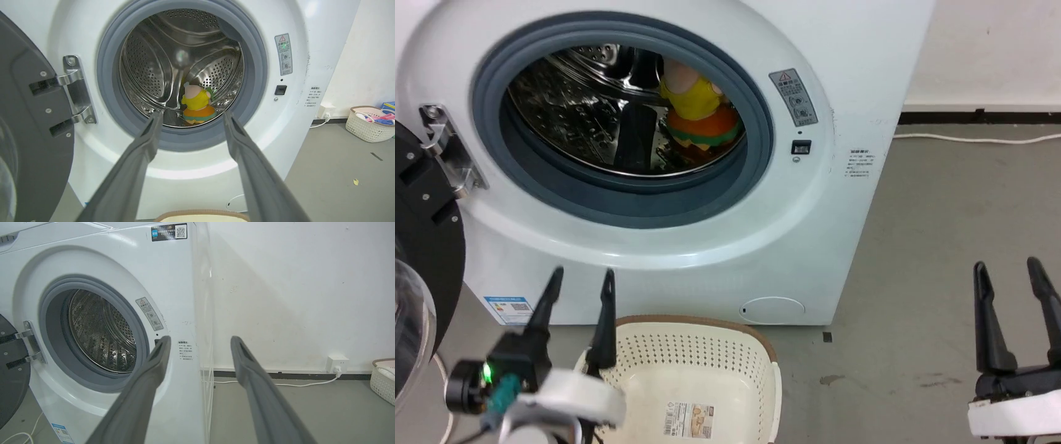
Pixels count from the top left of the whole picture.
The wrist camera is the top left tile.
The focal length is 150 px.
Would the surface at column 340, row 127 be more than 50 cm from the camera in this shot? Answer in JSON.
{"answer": true}

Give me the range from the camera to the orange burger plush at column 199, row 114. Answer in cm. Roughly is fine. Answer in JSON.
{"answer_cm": 61}

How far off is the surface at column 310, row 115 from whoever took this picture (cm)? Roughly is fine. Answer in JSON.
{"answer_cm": 34}

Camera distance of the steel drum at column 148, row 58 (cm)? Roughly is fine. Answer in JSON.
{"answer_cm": 63}

